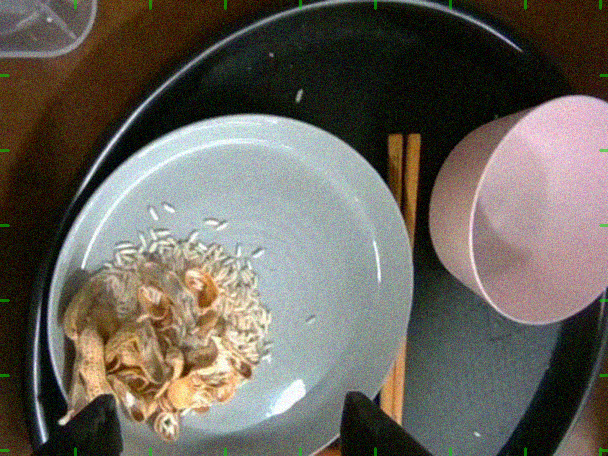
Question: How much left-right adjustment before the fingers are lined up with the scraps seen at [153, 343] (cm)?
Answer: It comes to 3.6 centimetres left.

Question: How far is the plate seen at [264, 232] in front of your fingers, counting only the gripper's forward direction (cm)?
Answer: 15.7 centimetres from the fingertips.

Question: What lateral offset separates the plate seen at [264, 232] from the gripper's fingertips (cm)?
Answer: It comes to 1.5 centimetres right.

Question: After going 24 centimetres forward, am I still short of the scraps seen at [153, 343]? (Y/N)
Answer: N

